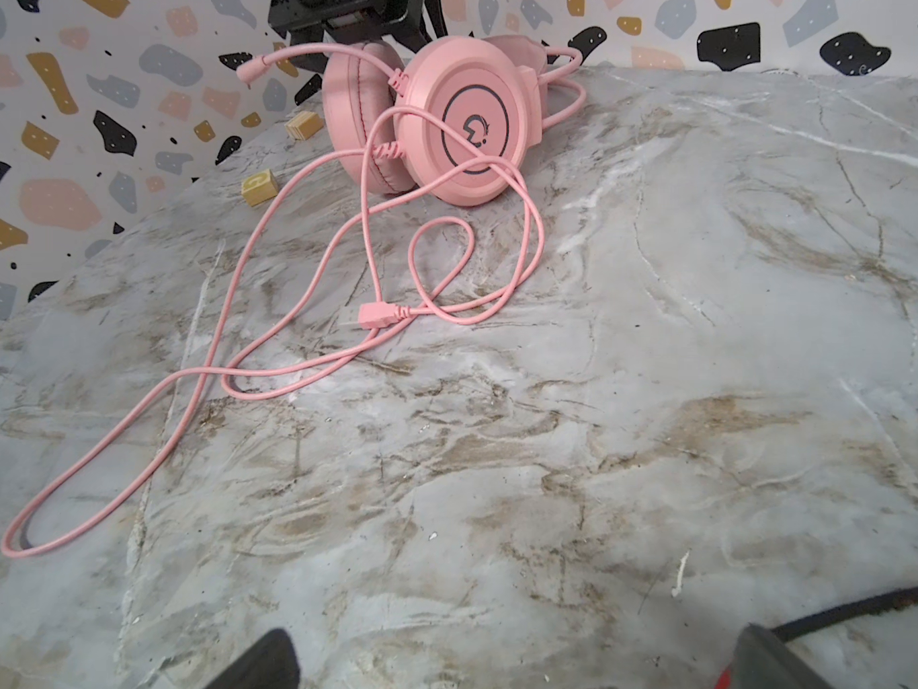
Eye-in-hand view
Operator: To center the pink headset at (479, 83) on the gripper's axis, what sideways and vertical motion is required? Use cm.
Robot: left: 2.0 / up: 12.4
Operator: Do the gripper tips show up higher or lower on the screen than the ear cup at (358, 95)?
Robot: lower
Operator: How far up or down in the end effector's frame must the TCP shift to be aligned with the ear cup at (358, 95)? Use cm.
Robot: up: 11.9
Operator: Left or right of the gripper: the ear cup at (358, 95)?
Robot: left
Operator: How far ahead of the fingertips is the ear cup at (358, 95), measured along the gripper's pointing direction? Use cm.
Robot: 31.7
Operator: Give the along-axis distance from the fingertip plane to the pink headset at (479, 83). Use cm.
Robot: 30.1
